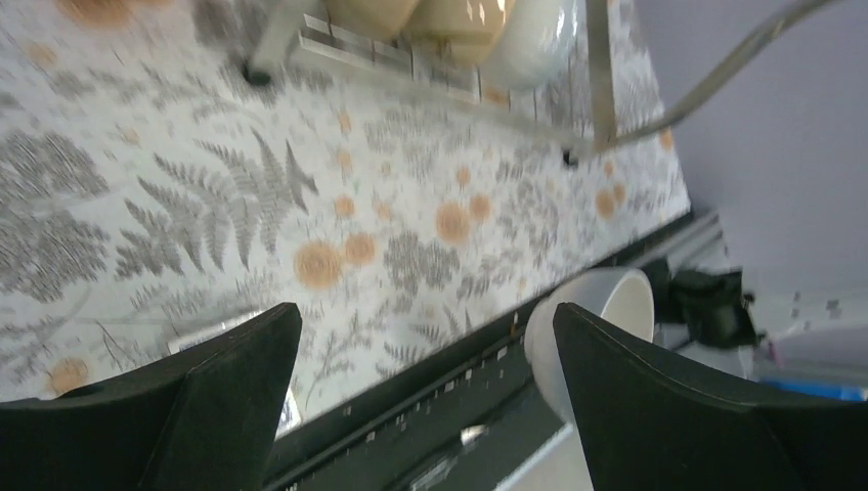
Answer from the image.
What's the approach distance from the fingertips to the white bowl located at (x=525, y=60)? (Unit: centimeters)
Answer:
28 centimeters
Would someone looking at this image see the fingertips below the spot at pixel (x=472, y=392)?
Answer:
no
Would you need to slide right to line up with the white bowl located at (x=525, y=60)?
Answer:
yes
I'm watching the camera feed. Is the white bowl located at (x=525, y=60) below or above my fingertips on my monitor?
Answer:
above
